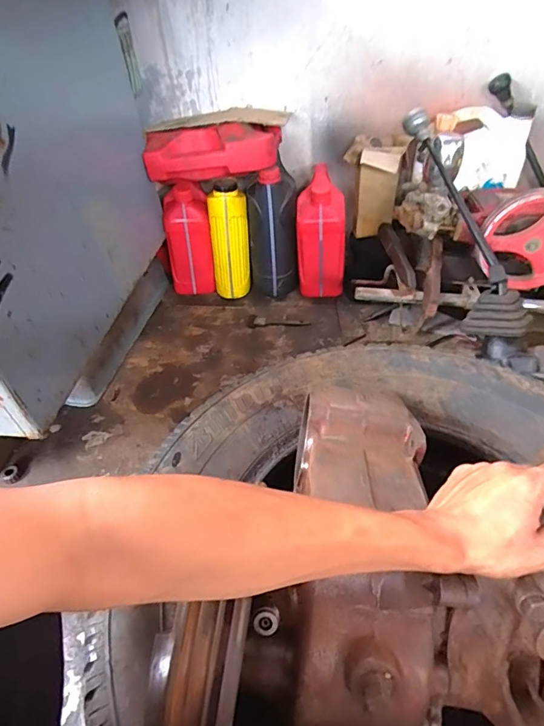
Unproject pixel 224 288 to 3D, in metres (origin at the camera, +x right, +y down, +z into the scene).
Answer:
(-0.125, -0.195, 1.155)

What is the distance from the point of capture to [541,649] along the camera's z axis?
1.170 ft

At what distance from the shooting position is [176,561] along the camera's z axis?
253mm

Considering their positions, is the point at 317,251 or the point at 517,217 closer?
the point at 517,217

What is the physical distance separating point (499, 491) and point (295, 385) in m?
0.388

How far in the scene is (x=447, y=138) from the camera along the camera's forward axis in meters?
0.851

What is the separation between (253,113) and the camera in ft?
3.128

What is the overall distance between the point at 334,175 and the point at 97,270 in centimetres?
63.5

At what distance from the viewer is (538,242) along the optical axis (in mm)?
827

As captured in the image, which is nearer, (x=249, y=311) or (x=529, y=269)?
(x=529, y=269)

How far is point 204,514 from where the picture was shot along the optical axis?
0.259m

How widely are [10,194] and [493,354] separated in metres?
0.785

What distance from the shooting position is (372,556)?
0.991 ft

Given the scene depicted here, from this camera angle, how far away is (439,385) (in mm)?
675

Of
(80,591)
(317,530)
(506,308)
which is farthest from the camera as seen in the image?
(506,308)

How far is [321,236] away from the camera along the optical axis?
1016mm

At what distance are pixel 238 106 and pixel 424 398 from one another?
0.797 meters

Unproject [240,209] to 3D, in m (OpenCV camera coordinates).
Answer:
(-0.074, -0.355, 1.019)

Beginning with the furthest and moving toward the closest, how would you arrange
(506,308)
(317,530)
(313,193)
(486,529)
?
(313,193) > (506,308) > (486,529) > (317,530)

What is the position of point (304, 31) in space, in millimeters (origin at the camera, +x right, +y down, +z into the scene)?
(68, -696, 926)

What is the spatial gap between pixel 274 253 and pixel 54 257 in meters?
0.541

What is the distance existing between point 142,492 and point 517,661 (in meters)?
0.351

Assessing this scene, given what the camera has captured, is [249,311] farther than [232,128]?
Yes
